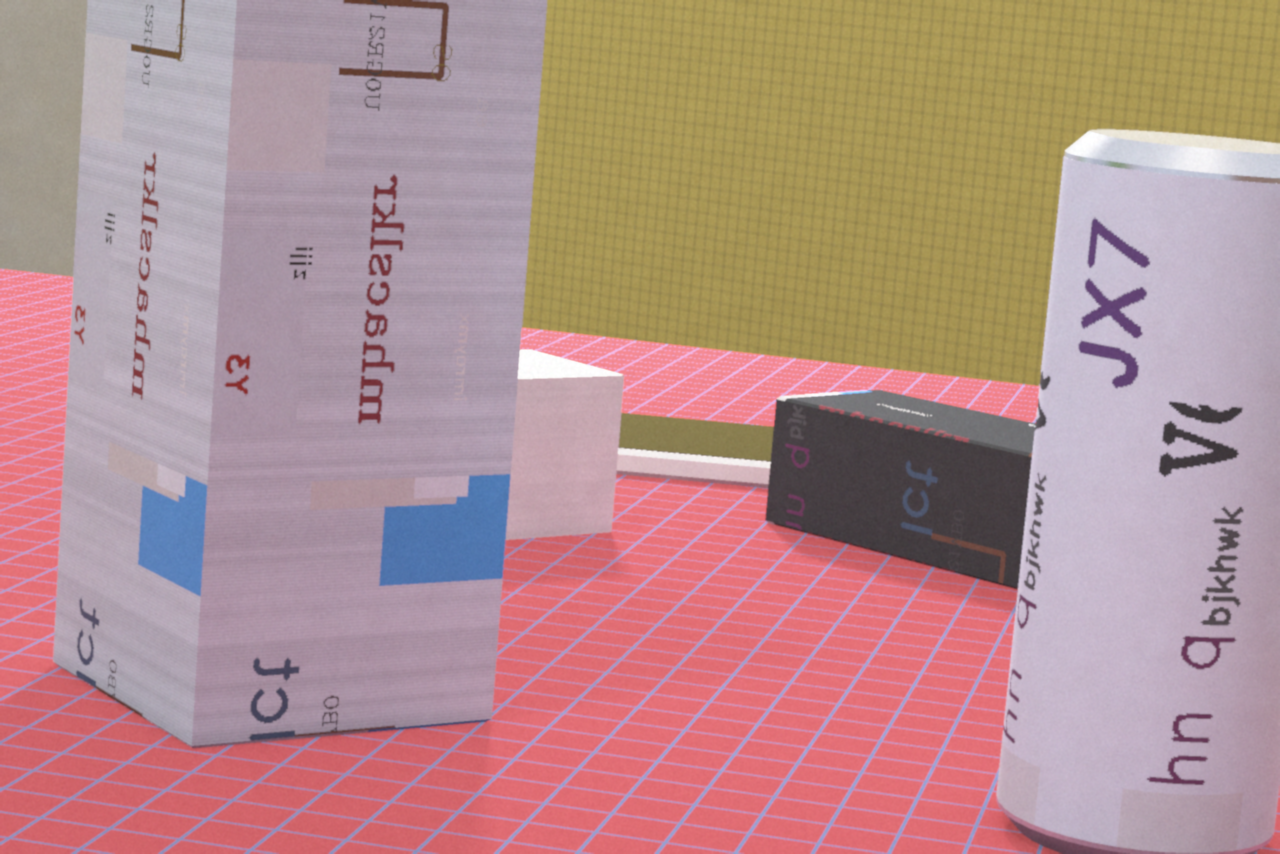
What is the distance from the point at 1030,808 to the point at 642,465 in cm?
36.5

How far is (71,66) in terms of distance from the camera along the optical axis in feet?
14.717

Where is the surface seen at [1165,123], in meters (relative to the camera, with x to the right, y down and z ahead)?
(0.740, -0.427, 4.244)

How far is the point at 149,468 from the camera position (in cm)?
59.9

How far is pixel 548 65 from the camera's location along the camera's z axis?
4880 mm

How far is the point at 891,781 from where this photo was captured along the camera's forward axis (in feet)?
1.987

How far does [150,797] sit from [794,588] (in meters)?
0.262

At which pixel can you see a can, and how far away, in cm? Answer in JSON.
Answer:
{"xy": [1153, 509], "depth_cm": 54.6}

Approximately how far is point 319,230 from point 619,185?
4.249 m

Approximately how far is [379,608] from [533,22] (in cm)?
12.1

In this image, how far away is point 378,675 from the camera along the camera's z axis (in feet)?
1.992

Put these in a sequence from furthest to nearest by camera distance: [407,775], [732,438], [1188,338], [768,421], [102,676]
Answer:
[768,421]
[732,438]
[102,676]
[407,775]
[1188,338]

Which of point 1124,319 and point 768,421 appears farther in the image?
point 768,421

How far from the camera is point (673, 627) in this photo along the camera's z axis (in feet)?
2.376

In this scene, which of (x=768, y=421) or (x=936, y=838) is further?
(x=768, y=421)

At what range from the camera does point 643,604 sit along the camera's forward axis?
0.746m

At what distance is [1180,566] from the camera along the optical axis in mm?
546

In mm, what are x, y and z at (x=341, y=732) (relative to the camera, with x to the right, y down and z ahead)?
(-60, 61, 605)
